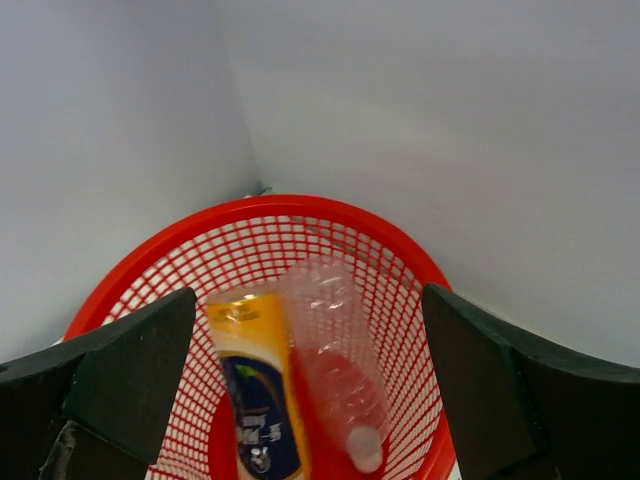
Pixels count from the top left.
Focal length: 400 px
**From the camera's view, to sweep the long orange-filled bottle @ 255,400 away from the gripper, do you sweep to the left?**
Yes

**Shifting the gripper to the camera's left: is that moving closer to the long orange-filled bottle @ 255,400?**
Yes

